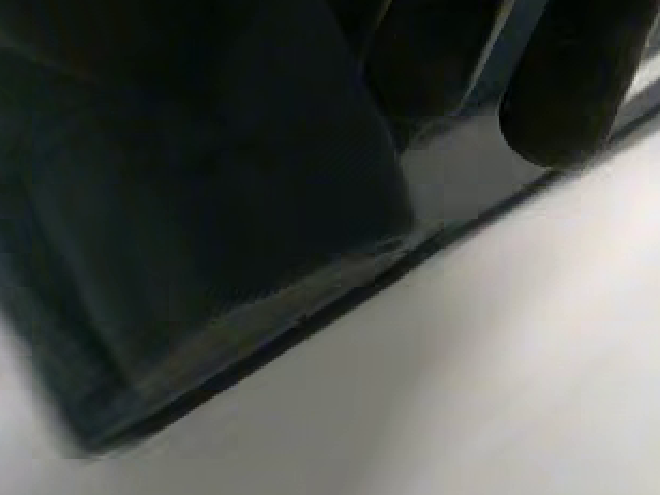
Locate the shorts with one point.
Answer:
(157, 217)

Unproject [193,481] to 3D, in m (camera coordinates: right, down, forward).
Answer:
(-0.041, 0.069, 0.261)

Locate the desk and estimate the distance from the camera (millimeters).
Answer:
(650, 448), 304 millimeters

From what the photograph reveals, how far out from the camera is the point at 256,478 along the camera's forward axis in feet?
0.871

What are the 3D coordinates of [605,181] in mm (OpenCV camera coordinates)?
(114, -28, 353)

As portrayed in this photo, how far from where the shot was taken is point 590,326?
32.1cm

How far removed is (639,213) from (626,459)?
0.101 meters

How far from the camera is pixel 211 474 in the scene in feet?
0.863

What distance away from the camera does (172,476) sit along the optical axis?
0.260 meters

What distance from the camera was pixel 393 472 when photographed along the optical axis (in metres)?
0.279

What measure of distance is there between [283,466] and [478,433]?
0.068 metres

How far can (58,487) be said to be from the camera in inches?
9.93

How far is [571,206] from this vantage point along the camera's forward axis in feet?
1.125

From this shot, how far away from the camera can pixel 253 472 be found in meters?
0.266
